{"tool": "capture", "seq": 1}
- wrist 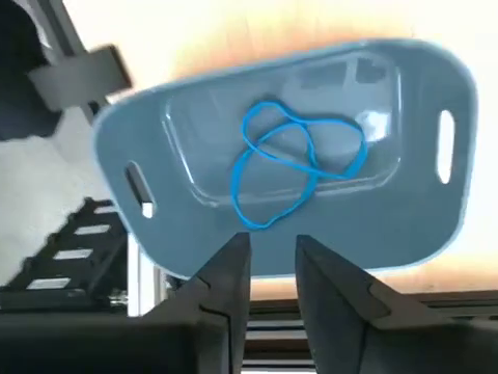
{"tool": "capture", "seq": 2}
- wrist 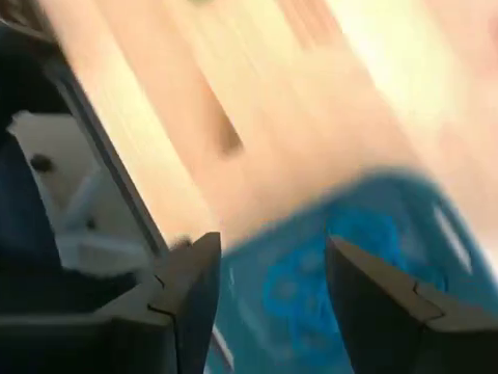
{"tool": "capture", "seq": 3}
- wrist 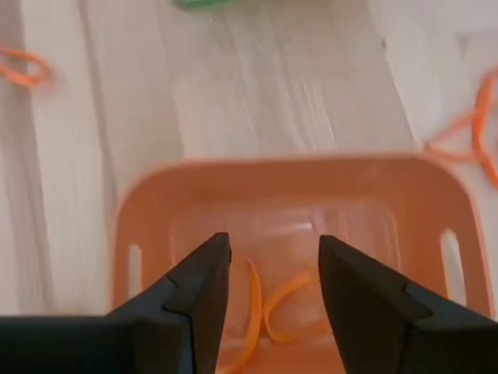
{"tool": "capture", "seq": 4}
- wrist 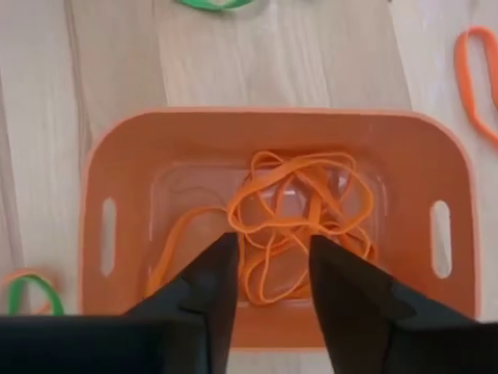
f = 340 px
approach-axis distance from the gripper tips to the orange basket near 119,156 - 4.4 cm
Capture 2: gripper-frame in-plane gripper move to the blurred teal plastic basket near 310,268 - 3.4 cm to the right, 7.4 cm down
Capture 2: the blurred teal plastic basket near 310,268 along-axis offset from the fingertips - 9.8 cm
